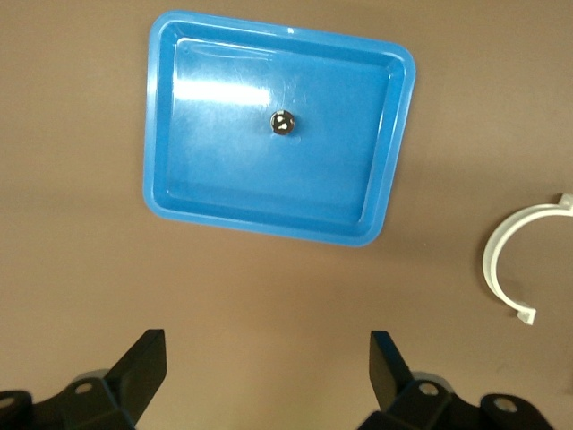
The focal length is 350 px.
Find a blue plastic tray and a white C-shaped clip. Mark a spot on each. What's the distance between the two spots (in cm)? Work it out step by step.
Blue plastic tray: pixel (315, 183), depth ≈ 49.3 cm
White C-shaped clip: pixel (525, 215), depth ≈ 48.2 cm
Difference across the image ≈ 29.8 cm
Depth difference = 49.3 − 48.2 = 1.1 cm
Straight-line distance = √(difference across the image² + depth difference²) = √(29.8² + 1.1²) = 29.8 cm
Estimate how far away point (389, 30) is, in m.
0.440
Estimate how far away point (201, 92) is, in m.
0.463
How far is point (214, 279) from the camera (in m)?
0.535
